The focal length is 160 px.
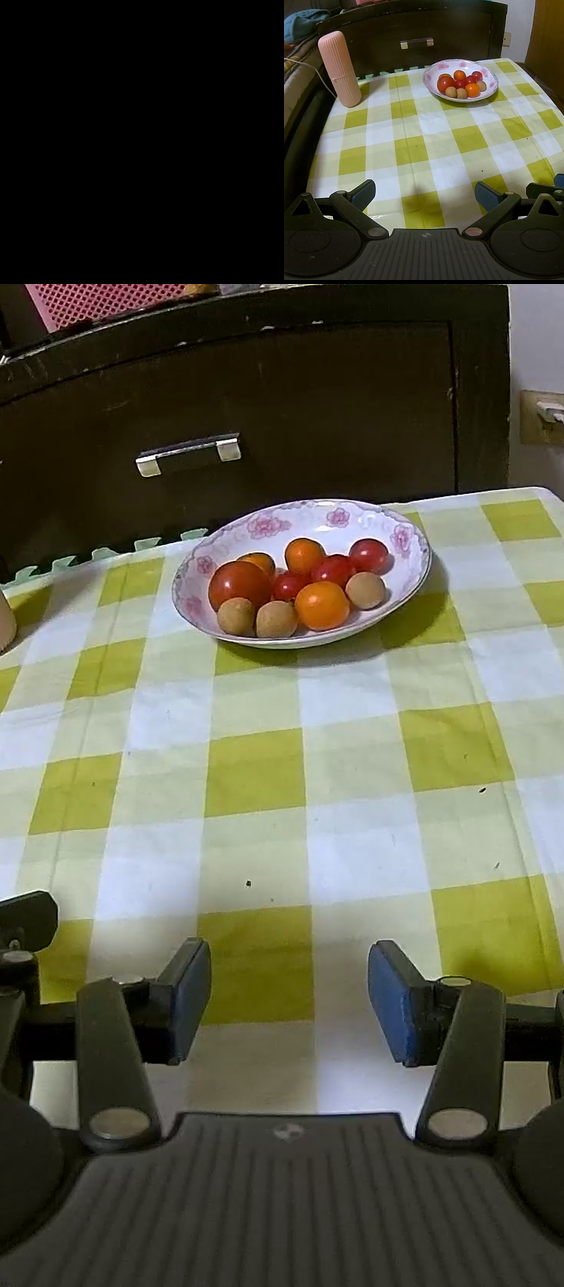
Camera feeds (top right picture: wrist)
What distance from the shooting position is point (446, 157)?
0.282m

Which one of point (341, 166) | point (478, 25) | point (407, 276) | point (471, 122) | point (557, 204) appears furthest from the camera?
point (478, 25)

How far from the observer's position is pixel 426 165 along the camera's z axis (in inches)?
10.75

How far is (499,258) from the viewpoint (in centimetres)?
4.1

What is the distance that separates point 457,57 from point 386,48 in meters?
0.216

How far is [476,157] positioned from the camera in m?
0.276

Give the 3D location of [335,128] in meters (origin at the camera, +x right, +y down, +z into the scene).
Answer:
(-0.202, -0.028, 0.340)

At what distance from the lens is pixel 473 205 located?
223mm

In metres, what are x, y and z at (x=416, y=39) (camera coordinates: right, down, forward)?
(-0.023, -0.283, 0.402)

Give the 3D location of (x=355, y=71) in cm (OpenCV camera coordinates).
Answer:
(-21.4, -21.4, 45.3)

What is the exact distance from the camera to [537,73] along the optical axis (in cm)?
76.3

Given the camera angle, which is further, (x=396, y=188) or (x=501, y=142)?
(x=501, y=142)

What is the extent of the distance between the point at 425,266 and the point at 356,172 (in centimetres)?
25.9

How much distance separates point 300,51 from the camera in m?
0.290

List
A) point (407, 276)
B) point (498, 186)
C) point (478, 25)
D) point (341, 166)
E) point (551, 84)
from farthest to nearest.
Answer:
point (551, 84)
point (478, 25)
point (341, 166)
point (498, 186)
point (407, 276)

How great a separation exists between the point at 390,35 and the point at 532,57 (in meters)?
0.888

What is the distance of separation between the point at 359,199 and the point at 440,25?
46.0 centimetres

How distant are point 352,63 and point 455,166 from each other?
1.379 ft

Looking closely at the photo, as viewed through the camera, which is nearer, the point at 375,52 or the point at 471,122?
the point at 471,122

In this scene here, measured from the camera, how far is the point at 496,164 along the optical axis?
0.263 meters

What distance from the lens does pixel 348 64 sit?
1.001ft

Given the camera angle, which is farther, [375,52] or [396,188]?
[375,52]

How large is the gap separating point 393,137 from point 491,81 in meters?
0.271
